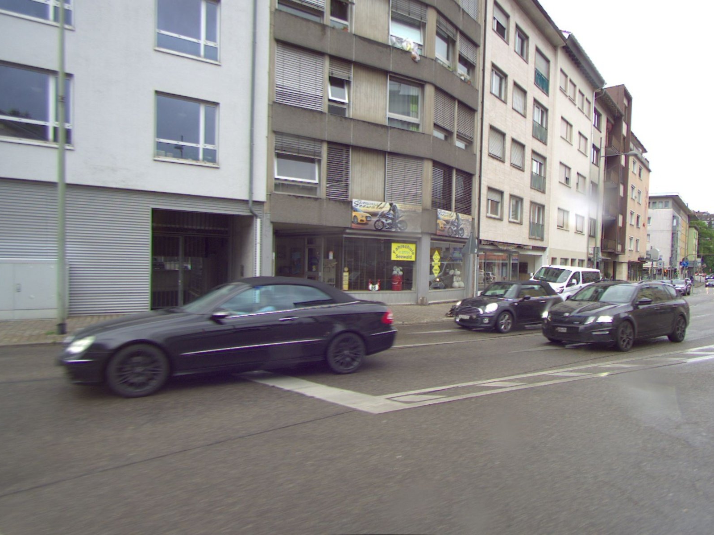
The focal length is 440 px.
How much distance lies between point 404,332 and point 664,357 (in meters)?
5.00

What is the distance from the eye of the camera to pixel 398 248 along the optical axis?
1719cm

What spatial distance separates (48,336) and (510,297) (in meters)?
11.0

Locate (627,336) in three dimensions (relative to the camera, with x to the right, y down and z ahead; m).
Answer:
(5.76, 1.42, 8.99)

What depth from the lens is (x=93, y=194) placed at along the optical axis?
1257 cm

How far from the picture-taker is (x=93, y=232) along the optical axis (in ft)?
41.3

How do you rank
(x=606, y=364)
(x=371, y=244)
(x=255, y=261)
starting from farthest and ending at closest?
(x=371, y=244) > (x=255, y=261) > (x=606, y=364)

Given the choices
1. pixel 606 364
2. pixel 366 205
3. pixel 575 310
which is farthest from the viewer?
pixel 366 205

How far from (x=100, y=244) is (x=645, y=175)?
63321 mm

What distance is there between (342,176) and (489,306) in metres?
7.16

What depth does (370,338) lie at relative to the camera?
6.80 m

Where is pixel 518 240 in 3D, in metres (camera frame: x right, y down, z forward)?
(9.20, -1.50, 24.51)

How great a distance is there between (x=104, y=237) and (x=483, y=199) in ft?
52.0

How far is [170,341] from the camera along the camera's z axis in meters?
5.44

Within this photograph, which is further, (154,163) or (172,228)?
(172,228)

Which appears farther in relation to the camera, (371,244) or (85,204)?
(371,244)

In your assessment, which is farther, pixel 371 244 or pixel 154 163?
pixel 371 244

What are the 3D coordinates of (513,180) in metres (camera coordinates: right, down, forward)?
(8.62, -4.62, 23.68)

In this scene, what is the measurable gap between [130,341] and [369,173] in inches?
484

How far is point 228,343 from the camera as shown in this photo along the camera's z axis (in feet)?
19.0

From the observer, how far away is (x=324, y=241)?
68.0 ft

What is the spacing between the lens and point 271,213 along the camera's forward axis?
1456cm

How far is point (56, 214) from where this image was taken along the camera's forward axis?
12.2 meters
